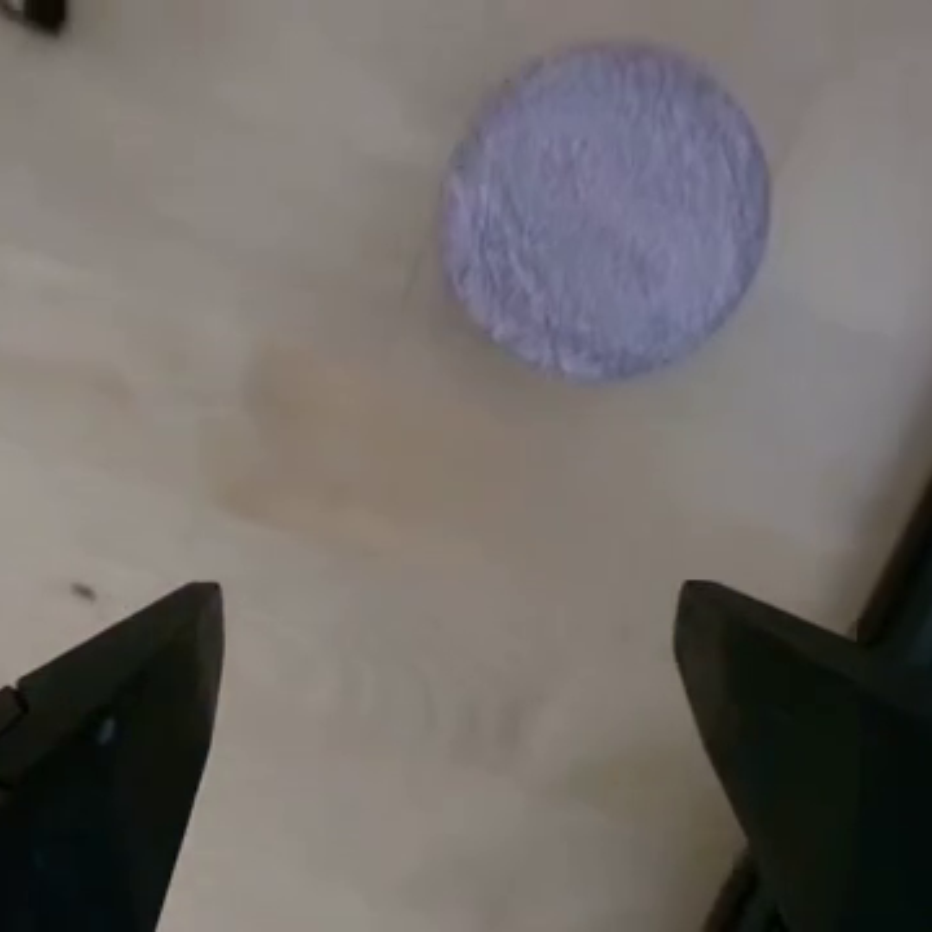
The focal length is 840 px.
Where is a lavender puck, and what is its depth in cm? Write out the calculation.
Pixel: (607, 177)
Opposite edges: (443, 212), (767, 212)
Span in the image = 767 − 443 = 324 px
True span ≈ 6.1 cm
Distance from the camera = focal length × true span / span in the image = 840 × 6.1 / 324 = 15.8 cm
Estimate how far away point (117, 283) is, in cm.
21.1
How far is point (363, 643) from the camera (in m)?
0.223
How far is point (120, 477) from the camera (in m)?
0.220
